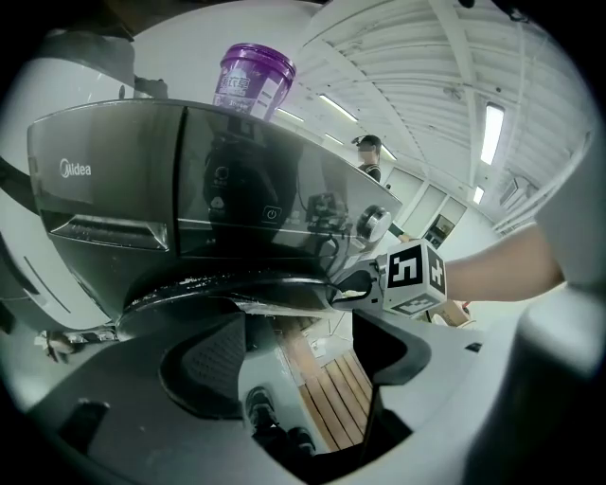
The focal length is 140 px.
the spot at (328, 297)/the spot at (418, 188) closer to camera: spot at (328, 297)
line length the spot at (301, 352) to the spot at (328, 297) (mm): 665
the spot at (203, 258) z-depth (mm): 135
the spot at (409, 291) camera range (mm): 136
